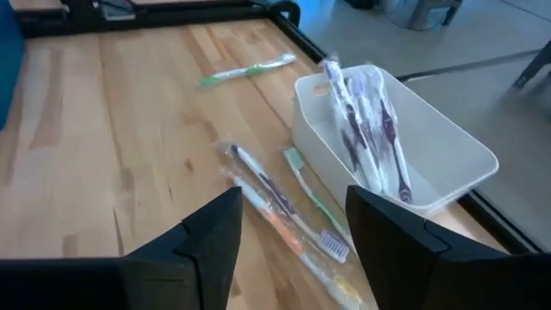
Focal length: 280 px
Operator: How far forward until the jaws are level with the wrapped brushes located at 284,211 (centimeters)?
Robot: around 16.0 cm
